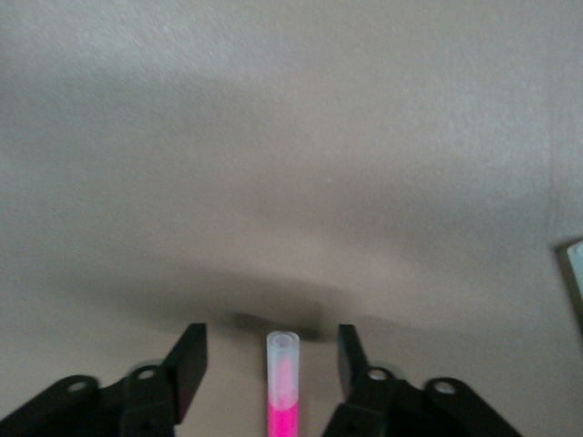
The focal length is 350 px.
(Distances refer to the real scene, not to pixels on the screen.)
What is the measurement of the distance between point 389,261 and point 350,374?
0.055m

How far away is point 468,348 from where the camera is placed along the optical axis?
0.546 feet

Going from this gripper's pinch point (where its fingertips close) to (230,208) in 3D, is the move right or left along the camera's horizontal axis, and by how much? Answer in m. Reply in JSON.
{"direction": "left", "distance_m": 0.018}

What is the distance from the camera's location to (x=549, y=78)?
0.133m

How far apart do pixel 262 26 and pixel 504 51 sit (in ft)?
0.302

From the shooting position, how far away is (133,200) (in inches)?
6.32

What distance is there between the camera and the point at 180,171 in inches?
6.10

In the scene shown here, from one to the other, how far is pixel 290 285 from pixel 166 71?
0.350ft

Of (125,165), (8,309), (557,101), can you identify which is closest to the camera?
(557,101)

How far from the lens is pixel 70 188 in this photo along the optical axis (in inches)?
6.35

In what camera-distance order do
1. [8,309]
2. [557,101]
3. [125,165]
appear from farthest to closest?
1. [8,309]
2. [125,165]
3. [557,101]

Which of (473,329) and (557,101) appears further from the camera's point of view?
(473,329)

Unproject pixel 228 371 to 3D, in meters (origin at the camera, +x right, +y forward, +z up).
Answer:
(-0.034, 0.181, -0.077)

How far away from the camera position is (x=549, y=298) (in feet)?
0.513

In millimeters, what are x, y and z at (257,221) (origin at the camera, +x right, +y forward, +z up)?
(-17, 158, 0)

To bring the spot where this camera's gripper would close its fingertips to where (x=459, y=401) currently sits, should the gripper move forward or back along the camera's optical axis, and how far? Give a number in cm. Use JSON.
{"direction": "back", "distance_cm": 6.5}

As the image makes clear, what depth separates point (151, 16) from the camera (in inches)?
5.47

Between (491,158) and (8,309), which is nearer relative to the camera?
(491,158)

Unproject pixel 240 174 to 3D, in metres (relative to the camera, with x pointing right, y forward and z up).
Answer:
(-0.023, 0.153, 0.021)

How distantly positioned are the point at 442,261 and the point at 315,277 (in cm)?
5.7

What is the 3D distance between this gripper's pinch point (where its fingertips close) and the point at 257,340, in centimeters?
1.4

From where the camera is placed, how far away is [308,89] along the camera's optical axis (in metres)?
0.141

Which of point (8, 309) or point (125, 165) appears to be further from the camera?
point (8, 309)

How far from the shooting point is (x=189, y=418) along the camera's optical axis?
0.192 m

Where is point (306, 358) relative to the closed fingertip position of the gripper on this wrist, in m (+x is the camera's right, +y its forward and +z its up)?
(0.016, 0.011, -0.005)

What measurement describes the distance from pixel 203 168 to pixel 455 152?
0.106 meters

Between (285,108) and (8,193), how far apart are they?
0.448 ft
